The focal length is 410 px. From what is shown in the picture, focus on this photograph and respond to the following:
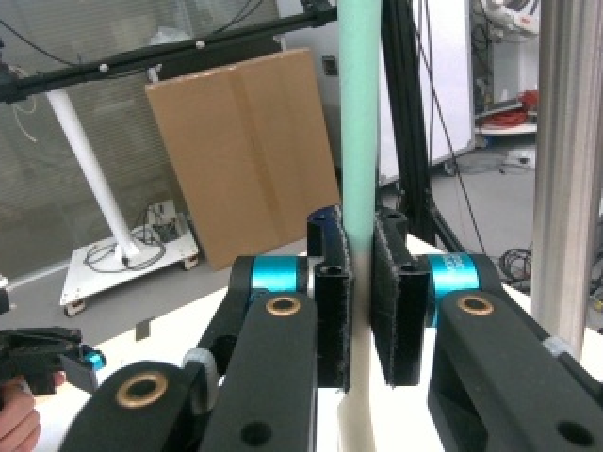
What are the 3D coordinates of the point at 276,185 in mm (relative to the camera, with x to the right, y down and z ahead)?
(-125, -202, 2043)

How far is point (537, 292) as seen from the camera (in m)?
0.140

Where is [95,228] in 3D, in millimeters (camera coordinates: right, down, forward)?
(-1202, 16, 2408)

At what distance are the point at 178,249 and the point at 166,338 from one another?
1677 mm

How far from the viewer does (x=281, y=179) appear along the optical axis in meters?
2.044

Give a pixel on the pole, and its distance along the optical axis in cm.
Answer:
[573,159], 11.4 cm

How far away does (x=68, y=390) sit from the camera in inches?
20.48

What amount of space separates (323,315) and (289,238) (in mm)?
2094

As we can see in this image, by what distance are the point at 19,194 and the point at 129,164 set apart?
57.3 cm

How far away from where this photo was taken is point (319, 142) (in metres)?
2.054

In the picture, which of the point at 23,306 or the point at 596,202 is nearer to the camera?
the point at 596,202

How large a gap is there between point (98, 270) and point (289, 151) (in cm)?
118.2

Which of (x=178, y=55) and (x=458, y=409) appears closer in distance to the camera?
(x=458, y=409)

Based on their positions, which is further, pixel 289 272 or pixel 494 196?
pixel 494 196

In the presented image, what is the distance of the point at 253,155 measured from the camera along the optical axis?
1.958 m

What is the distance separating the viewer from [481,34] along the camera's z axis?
2781mm

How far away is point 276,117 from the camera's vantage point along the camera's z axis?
1934 millimetres

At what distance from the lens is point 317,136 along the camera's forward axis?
2039 millimetres
